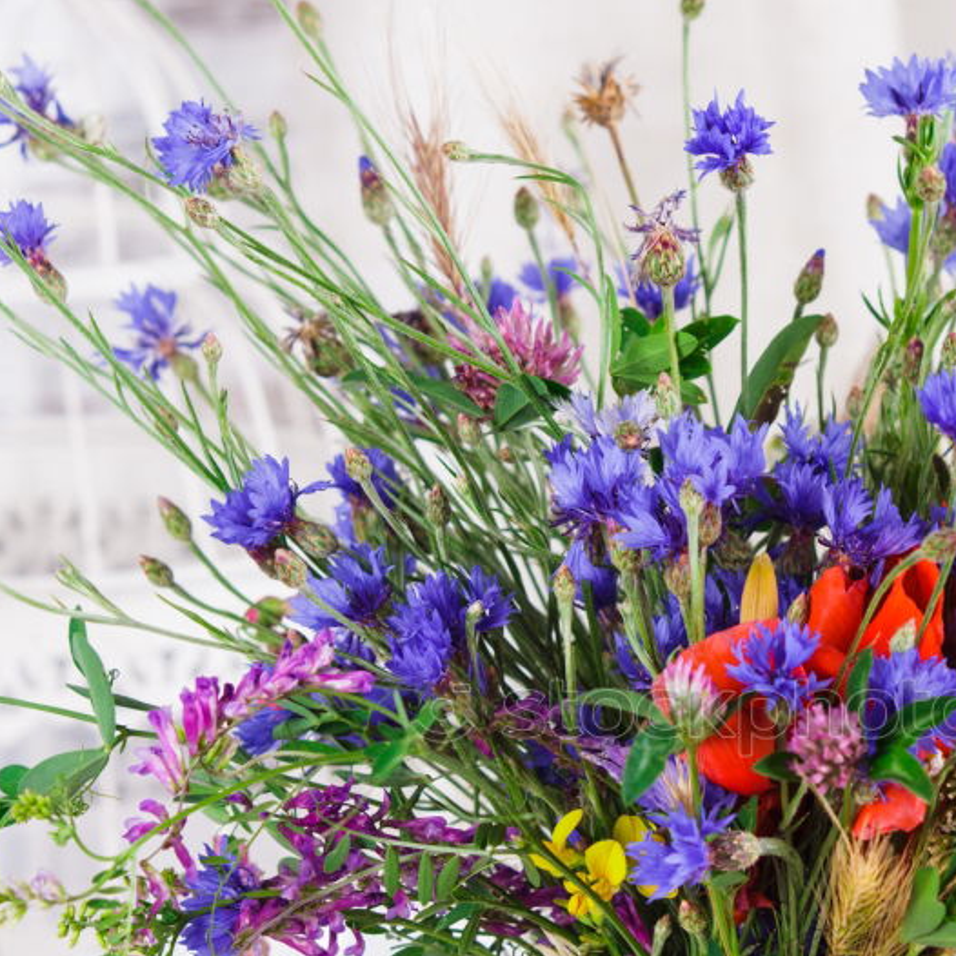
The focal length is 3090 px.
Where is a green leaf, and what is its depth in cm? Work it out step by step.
Position in the image: (93, 680)
Edge pixels: (73, 617), (113, 746)
Span in pixels = √((113 - 73)² + (746 - 617)²) = 135 px
True span ≈ 2.9 cm
Depth = focal length · true span / span in pixels = 3090 · 2.9 / 135 = 66.4 cm
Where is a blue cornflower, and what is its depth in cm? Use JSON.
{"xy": [217, 900], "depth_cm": 68.0}
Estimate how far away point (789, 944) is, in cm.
66.0
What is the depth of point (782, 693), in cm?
61.4
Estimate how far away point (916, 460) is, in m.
0.70
